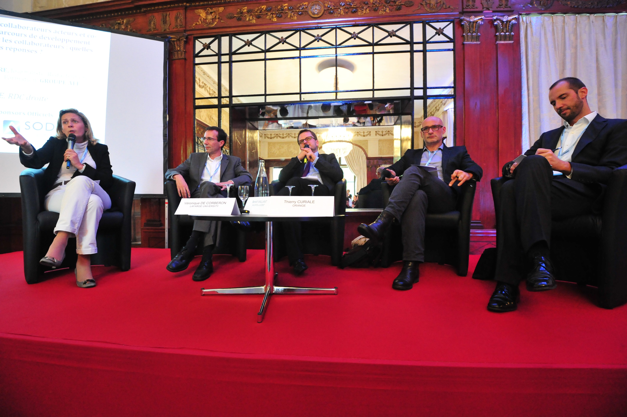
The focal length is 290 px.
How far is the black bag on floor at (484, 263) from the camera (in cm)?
174.8
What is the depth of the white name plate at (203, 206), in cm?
137.5
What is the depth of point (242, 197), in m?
1.567
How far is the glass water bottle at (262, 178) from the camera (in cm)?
164.9
